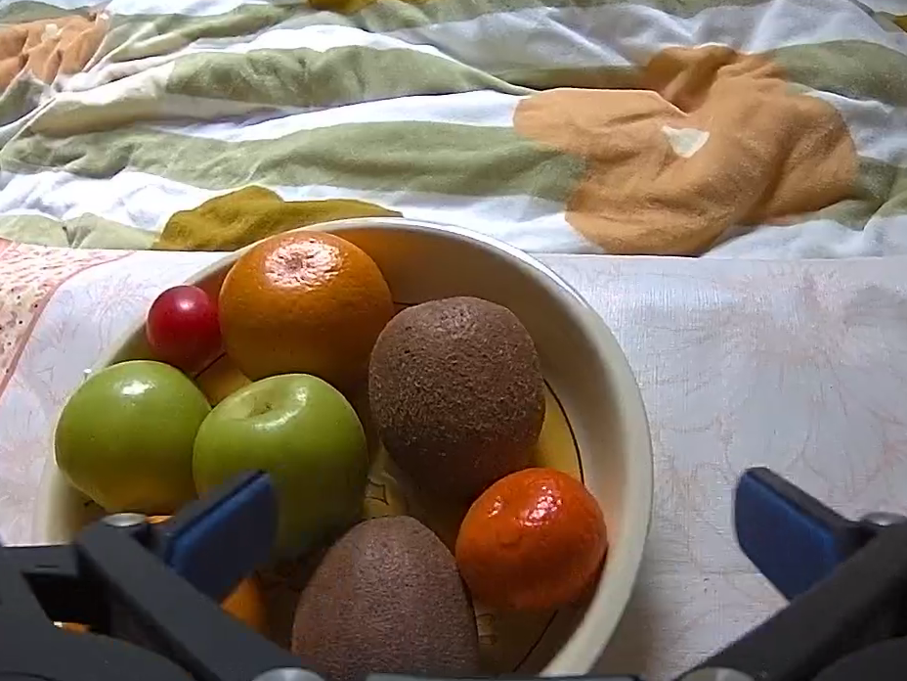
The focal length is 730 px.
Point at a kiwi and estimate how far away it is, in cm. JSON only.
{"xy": [453, 370], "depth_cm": 20.5}
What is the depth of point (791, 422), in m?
0.23
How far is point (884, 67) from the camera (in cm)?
56.5
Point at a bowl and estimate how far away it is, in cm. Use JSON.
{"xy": [594, 436], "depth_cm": 21.1}
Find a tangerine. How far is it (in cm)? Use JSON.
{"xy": [535, 538], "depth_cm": 17.2}
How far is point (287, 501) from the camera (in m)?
0.19
